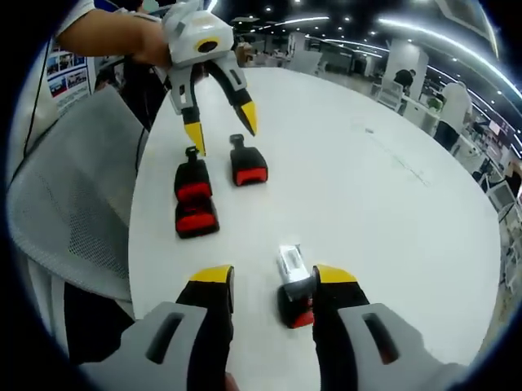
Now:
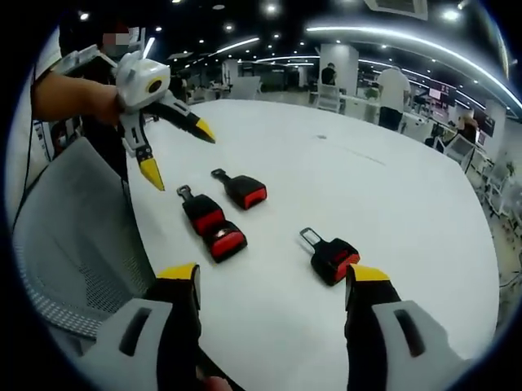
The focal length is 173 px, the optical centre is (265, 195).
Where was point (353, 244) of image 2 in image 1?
hidden
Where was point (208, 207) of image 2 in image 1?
[194, 176]
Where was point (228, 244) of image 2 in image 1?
[196, 224]
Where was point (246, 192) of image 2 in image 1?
[242, 168]
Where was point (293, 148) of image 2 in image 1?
[329, 133]
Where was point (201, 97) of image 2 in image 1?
[263, 62]
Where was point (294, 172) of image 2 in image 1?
[318, 159]
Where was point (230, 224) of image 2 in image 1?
[209, 201]
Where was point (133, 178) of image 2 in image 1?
[154, 130]
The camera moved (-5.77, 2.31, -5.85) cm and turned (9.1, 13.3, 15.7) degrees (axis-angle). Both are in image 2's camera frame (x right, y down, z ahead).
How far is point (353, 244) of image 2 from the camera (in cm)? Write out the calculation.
Match in image 1: hidden, so can't triangulate
Estimated depth ≈ 24.1 cm
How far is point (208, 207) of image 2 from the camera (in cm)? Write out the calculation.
Match in image 1: (194, 176)
Lens distortion: small
With the camera's turn undone = (194, 176) rotated by (-9.1, -13.3, -15.7) degrees = (142, 231)
Shift in x = 142 - 208 = -66 px
Pixels from centre = 142 - 265 = -123 px
Depth = (focal length · move right - pixels from centre · move ahead) / shift = (173 · (-5.77) - (-123) · (-5.85)) / (-66) = (-998.21 - 719.55) / (-66) = -1717.76 / (-66) = 26.0 cm
